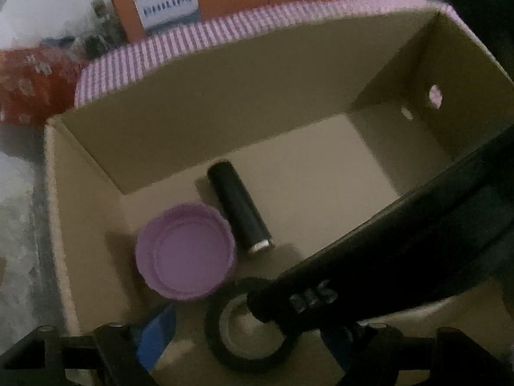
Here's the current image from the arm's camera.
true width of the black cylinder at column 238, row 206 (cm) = 2.2
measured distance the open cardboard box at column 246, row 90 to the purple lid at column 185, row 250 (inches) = 4.8
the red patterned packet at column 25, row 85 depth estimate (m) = 0.602
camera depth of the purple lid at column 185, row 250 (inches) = 9.1
